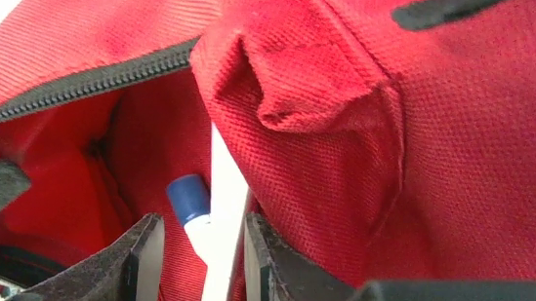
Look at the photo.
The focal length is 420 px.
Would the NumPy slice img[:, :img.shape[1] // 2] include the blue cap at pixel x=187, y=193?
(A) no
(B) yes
(B)
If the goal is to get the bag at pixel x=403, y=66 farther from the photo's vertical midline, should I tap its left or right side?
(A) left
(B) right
(A)
